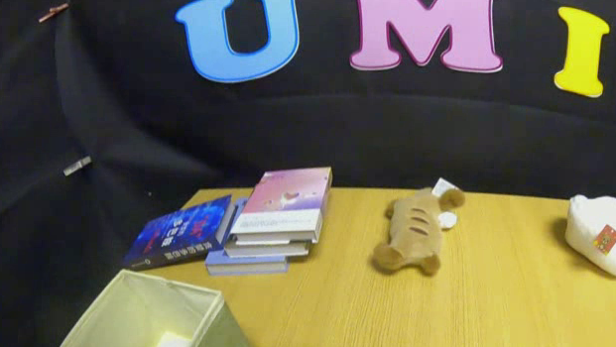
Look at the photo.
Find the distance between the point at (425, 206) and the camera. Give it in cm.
62

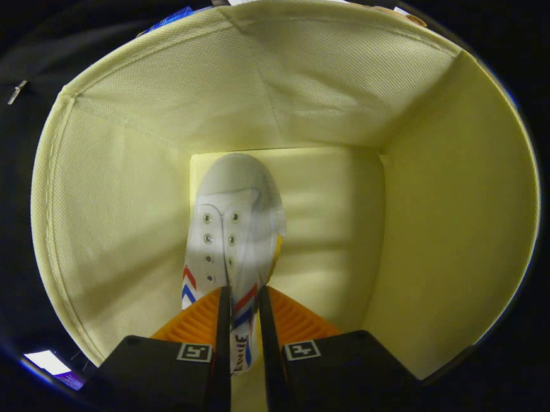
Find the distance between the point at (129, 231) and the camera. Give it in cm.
12

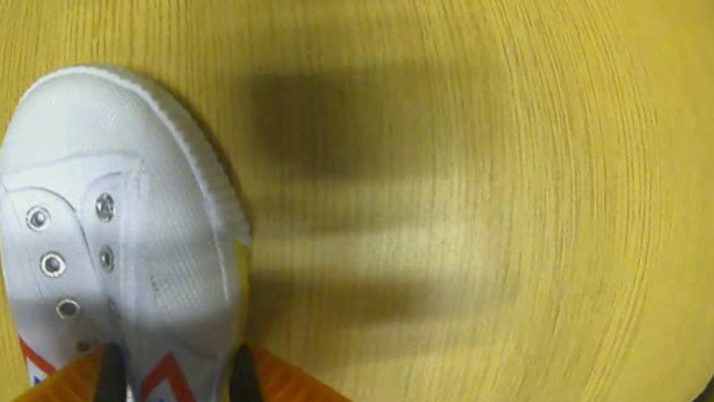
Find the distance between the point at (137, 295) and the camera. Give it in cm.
11

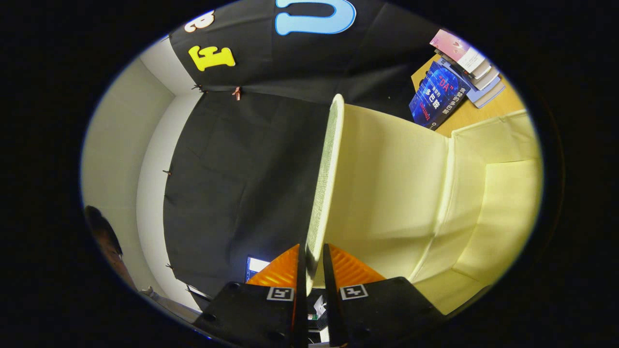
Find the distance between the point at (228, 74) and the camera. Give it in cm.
73

